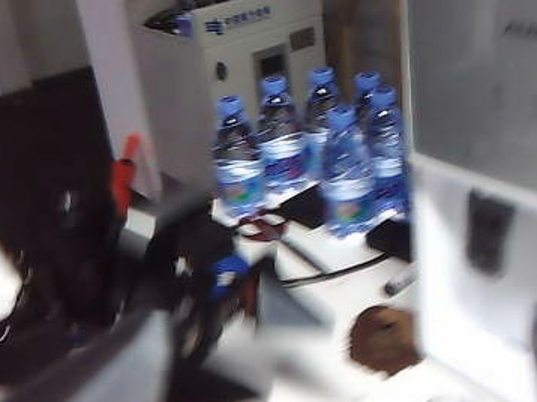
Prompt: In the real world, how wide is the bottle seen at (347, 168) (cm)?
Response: My estimate is 5.9 centimetres.

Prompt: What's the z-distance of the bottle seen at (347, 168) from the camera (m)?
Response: It's roughly 0.824 metres from the lens.

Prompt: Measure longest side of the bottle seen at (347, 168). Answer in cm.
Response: close to 16.4 centimetres

